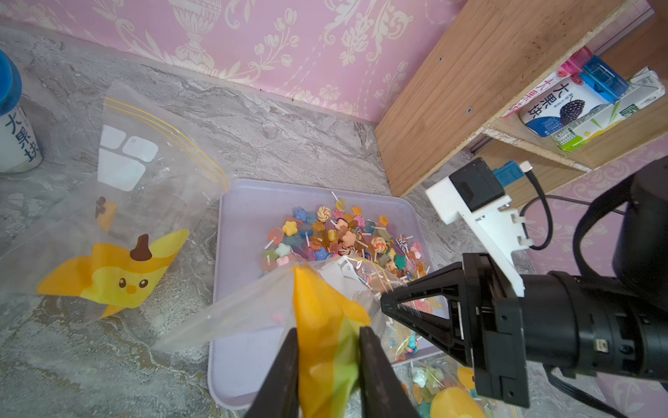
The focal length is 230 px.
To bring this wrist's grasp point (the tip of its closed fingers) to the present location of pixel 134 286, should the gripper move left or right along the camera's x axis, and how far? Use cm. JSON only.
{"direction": "left", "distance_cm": 18.2}

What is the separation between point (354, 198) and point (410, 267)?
0.515 ft

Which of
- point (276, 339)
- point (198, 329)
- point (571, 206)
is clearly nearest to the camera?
point (198, 329)

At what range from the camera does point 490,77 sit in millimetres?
343

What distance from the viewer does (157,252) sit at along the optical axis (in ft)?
0.768

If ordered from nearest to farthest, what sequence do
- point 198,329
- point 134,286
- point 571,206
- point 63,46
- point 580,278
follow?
1. point 580,278
2. point 134,286
3. point 198,329
4. point 63,46
5. point 571,206

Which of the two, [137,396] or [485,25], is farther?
[485,25]

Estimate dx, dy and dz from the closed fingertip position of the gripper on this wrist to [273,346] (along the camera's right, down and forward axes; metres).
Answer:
(-0.071, 0.110, 0.190)

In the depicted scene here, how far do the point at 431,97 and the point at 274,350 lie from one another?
466 mm

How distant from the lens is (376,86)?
0.563 m

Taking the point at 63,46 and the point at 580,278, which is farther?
the point at 63,46

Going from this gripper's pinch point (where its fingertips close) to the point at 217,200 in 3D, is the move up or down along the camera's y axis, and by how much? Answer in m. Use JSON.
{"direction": "up", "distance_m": 0.057}

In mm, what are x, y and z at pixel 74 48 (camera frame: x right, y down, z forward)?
(-396, -227, 361)

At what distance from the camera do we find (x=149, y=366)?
0.235 meters

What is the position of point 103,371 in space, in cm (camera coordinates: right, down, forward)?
(-21.5, 14.7, 22.0)

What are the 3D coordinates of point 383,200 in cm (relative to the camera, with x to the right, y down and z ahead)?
(10.8, -0.9, 48.8)

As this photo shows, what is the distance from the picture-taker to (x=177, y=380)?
0.239m

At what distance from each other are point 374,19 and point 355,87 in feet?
0.441

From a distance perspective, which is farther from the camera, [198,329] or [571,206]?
[571,206]

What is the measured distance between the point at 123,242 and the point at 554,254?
920mm

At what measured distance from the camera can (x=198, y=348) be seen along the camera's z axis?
10.15 inches

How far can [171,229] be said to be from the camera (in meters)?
0.248

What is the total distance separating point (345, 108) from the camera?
602 mm

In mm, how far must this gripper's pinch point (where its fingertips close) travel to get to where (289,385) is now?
30

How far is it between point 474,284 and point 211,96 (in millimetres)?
482

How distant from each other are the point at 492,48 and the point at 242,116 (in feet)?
1.379

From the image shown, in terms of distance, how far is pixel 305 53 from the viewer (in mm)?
472
